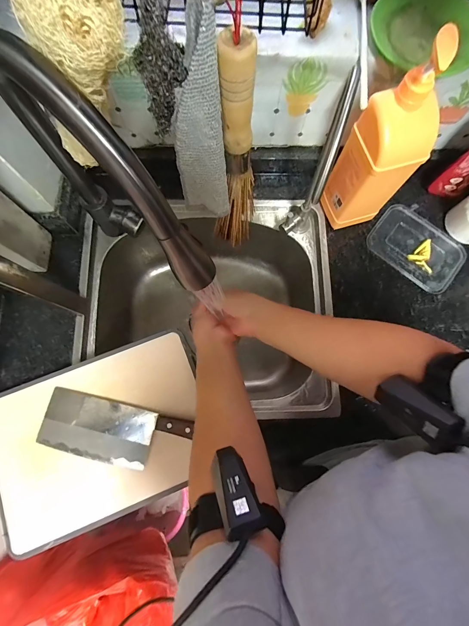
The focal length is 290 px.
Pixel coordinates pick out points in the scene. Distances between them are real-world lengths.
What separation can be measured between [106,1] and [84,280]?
40.7cm

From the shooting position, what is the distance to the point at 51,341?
1.658ft

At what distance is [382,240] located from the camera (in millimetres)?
562

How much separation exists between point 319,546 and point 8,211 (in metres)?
0.539

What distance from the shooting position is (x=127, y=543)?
598mm

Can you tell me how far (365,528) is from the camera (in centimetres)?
19.9

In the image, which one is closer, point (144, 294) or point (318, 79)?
point (318, 79)

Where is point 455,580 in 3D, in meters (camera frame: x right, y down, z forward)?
(0.121, 0.146, 0.161)

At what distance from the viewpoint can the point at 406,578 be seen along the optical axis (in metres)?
0.168

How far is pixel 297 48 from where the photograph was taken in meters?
0.388

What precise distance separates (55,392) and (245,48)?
506 mm

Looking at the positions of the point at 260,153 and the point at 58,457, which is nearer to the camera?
the point at 58,457

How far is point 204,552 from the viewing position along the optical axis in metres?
0.237

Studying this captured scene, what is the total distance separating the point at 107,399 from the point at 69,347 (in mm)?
121

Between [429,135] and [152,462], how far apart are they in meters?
0.603

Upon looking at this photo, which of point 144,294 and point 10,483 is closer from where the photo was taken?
point 10,483

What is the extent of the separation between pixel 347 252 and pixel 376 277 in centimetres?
7.2

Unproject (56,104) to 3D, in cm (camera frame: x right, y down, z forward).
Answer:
(-12.4, -14.6, 20.6)

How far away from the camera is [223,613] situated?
7.41 inches

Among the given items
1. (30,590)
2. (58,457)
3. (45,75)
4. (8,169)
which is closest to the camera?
(45,75)

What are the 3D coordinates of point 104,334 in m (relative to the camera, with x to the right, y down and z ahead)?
(-0.277, 0.045, 0.629)

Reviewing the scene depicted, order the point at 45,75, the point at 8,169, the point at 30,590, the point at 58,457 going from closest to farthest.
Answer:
the point at 45,75
the point at 8,169
the point at 58,457
the point at 30,590

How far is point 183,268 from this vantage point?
33.6 cm
